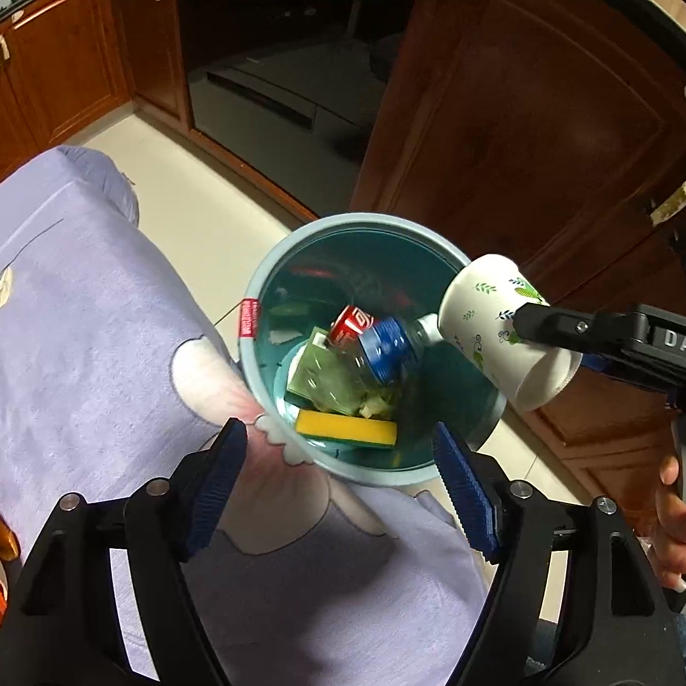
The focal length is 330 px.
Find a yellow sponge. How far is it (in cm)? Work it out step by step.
Position in the image: (347, 429)
Endpoints: (295, 421), (396, 435)
Size in pixels = sqrt((396 - 295)^2 + (435 - 421)^2) = 102 px
Actual size: about 11.4 cm
Distance from the camera = focal length * actual size / size in pixels = 330 * 11.4 / 102 = 36.9 cm
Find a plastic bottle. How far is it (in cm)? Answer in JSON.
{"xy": [389, 343], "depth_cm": 37.0}
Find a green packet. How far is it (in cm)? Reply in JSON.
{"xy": [331, 380], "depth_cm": 40.5}
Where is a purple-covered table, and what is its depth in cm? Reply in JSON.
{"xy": [83, 317], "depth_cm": 15.8}
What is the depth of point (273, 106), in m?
0.494
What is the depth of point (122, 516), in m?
0.062
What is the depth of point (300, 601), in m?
0.128
